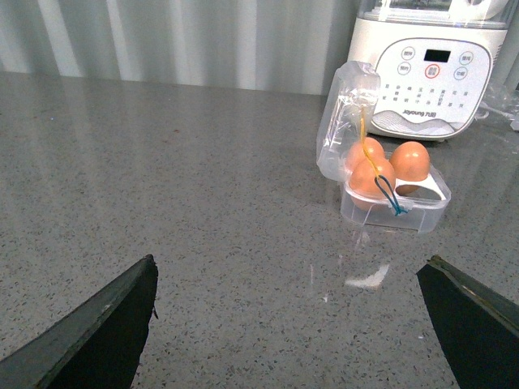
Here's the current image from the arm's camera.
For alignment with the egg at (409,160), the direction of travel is right.
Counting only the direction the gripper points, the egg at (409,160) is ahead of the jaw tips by 24 cm.
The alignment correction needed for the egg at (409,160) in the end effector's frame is 15 cm to the right and 6 cm down.
